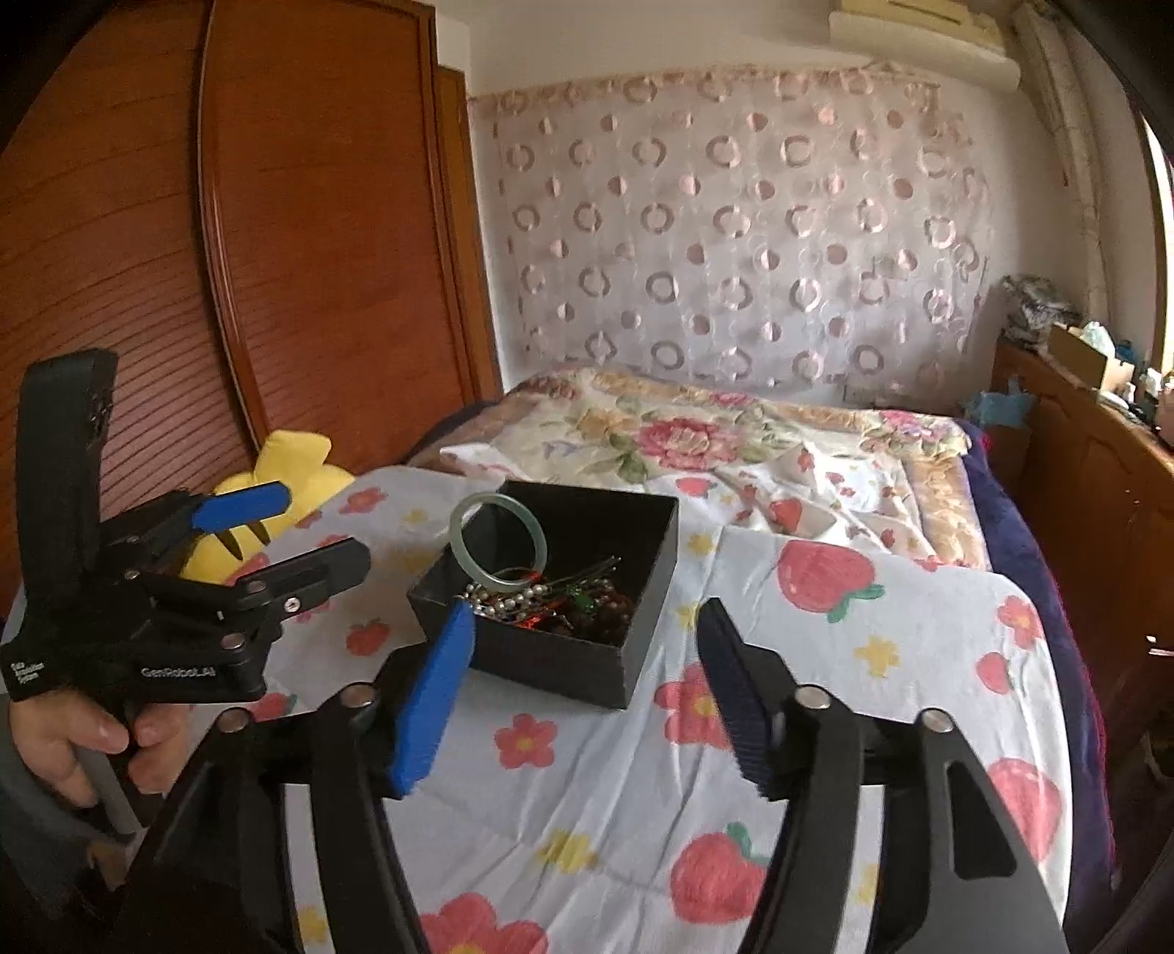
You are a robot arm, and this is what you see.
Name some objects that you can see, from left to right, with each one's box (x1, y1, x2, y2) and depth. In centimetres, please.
floral blanket: [247, 467, 1072, 954]; 17.2 cm
black open box: [408, 481, 678, 709]; 31.8 cm
floral blanket: [412, 368, 989, 569]; 85.8 cm
pink patterned curtain: [471, 67, 991, 407]; 145.1 cm

